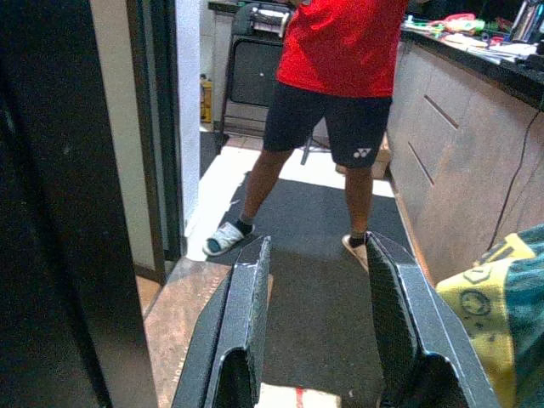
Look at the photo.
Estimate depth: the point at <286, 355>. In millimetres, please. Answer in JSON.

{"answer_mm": 1050}

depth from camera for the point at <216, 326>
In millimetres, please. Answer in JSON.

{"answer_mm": 75}

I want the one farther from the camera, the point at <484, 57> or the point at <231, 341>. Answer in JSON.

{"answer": "point at <484, 57>"}

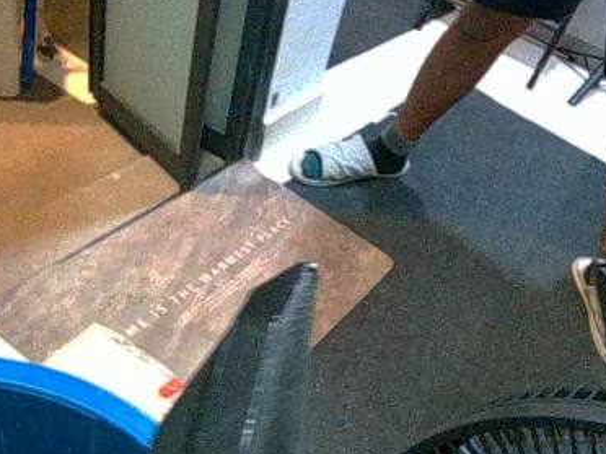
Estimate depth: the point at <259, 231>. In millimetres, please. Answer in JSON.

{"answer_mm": 1170}

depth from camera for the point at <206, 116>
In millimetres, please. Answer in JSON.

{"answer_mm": 1236}

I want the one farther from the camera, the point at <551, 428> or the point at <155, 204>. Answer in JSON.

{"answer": "point at <155, 204>"}

